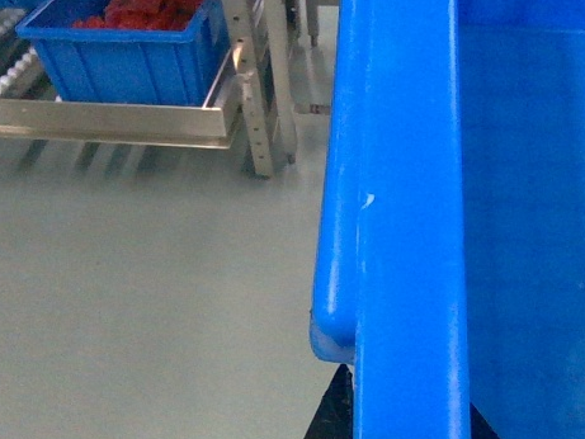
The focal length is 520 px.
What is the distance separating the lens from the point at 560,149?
246 millimetres

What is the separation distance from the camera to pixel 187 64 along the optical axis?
111.0 centimetres

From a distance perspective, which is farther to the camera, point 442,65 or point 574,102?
point 574,102

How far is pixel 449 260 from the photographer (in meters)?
0.068

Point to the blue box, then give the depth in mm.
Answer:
(128, 55), 1108 mm

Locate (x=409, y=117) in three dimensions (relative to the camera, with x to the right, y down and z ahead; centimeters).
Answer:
(1.7, -1.5, 7.6)

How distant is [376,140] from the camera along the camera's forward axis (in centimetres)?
7.6

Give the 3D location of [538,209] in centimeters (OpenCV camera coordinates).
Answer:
(11.8, -0.5, 23.7)

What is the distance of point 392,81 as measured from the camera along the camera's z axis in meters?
0.079

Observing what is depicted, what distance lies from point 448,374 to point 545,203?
0.203m

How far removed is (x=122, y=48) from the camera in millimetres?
1101

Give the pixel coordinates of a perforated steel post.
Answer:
(251,75)

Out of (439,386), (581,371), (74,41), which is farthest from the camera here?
(74,41)

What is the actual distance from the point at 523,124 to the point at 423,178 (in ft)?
0.684

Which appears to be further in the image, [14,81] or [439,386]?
[14,81]

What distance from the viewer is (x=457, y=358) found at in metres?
0.064

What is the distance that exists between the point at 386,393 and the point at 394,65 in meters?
0.049

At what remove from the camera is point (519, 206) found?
0.239m

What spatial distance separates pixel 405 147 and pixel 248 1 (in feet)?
3.636
